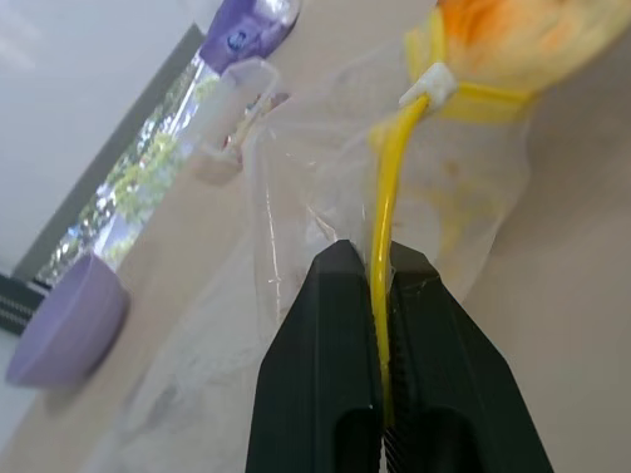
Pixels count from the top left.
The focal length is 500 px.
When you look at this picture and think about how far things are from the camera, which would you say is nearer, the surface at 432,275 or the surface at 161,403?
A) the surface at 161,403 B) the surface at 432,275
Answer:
B
